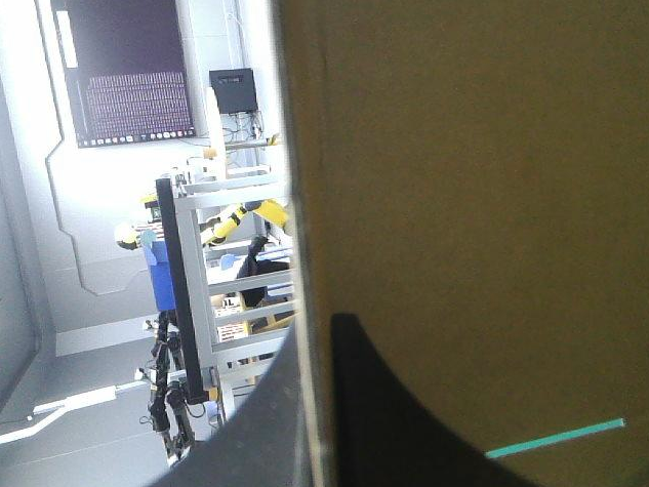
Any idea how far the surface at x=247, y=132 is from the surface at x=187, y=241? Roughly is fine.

329cm.

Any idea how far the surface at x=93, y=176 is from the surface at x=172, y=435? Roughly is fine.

319cm.

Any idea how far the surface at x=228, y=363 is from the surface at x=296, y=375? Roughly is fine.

179cm.

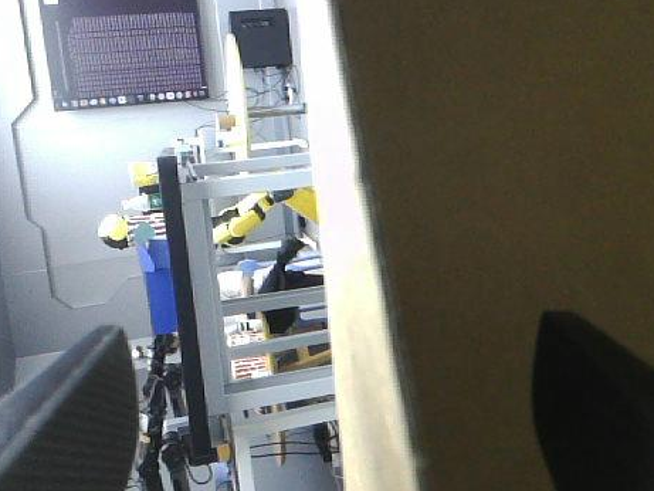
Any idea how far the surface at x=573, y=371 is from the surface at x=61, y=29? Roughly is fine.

468cm.

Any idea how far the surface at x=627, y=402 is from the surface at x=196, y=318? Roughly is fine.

161cm.

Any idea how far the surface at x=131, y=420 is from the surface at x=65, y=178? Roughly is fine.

479cm.

